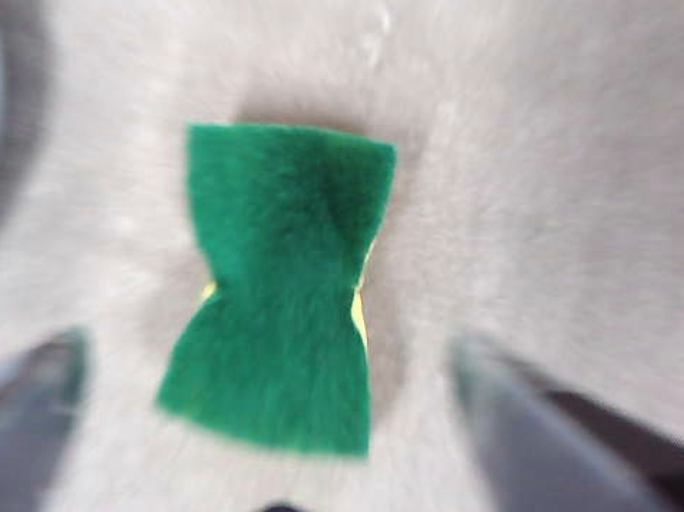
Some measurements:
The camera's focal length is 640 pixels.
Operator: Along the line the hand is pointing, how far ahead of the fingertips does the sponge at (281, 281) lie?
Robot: 6.4 cm
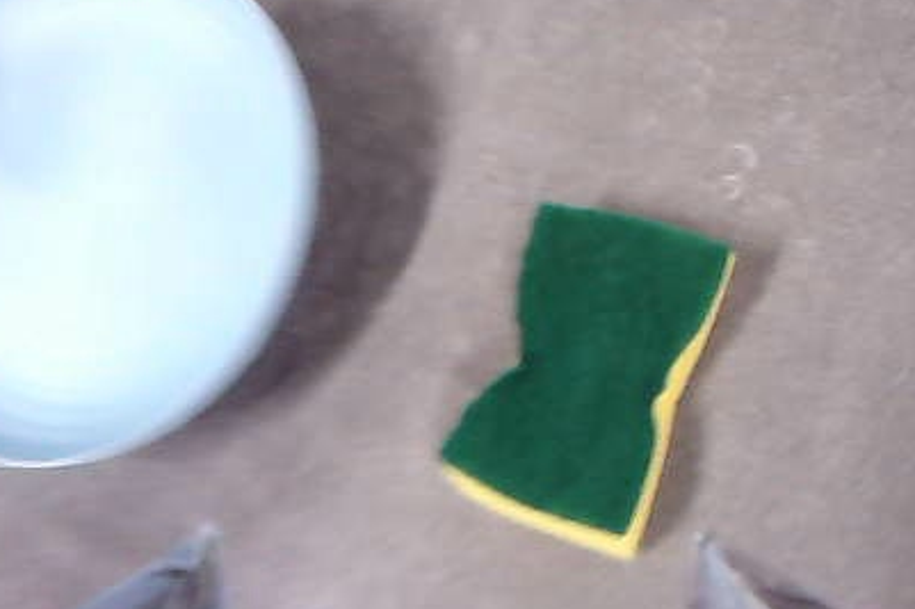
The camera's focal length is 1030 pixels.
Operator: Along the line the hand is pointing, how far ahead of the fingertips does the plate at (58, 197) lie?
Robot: 30.1 cm
